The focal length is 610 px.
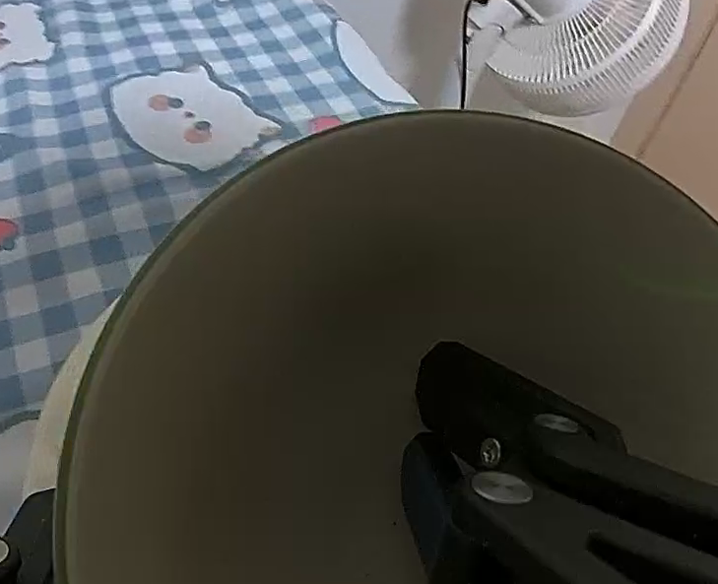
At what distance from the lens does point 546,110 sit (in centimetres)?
67.5

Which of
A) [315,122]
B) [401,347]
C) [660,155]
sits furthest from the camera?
[660,155]

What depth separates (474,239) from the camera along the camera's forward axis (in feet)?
0.384

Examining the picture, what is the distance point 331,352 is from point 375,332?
10 mm

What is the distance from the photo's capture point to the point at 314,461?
0.114m

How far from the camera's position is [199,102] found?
338mm

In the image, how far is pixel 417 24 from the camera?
31.79 inches

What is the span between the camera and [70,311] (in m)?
0.237

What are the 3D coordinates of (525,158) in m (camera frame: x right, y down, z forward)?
(0.031, -0.024, 0.108)

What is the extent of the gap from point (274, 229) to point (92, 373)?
0.038 m

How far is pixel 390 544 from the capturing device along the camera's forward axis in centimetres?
12.0

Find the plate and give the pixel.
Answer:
(54, 425)

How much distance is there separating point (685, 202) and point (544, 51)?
607 millimetres

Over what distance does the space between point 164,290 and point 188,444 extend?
2.6cm

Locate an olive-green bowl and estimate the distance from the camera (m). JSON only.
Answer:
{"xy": [361, 338], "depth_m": 0.118}

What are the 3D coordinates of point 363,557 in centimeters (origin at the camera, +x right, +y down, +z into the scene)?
(0.2, 5.4, 11.6)

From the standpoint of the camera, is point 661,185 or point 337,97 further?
point 337,97

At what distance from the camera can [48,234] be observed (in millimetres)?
257

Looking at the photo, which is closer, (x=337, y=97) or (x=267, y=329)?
(x=267, y=329)
